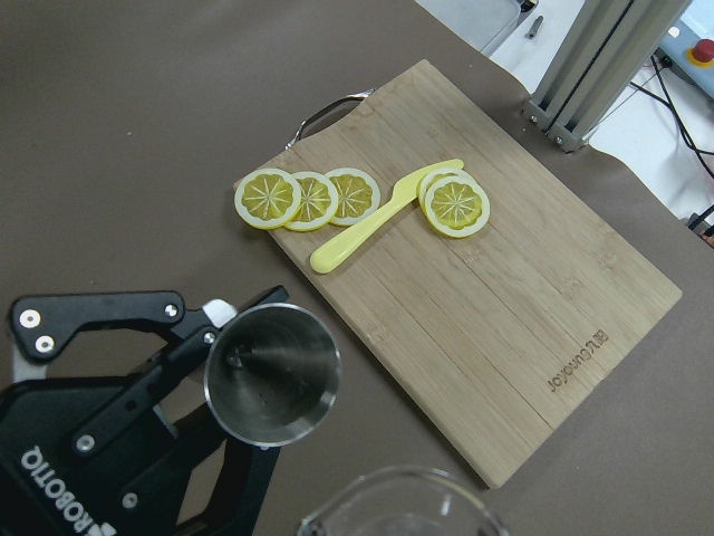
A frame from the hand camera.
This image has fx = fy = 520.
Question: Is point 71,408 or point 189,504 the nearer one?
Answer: Point 71,408

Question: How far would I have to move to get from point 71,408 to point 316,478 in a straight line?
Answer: 9.7 in

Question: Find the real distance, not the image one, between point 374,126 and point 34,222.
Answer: 12.4 in

